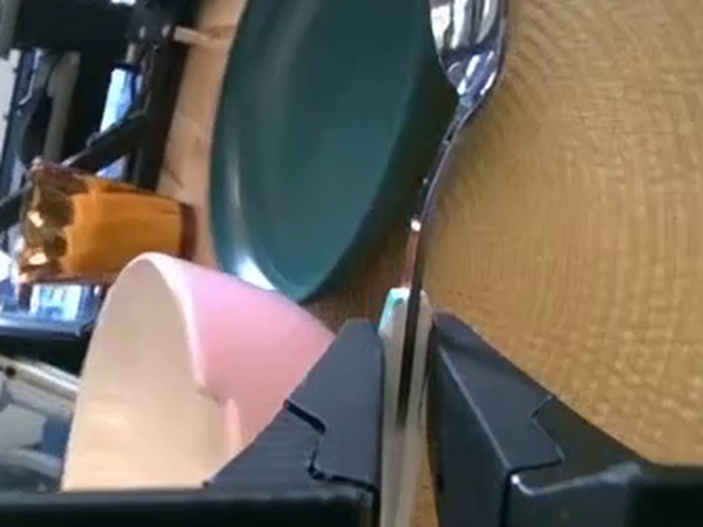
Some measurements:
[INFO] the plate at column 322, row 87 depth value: 0.329 metres
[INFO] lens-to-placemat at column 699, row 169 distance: 0.158 metres
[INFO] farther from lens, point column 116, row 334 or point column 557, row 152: point column 116, row 334
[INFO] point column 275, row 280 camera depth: 0.309 metres
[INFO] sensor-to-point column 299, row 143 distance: 0.341 metres
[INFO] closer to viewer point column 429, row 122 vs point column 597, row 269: point column 597, row 269
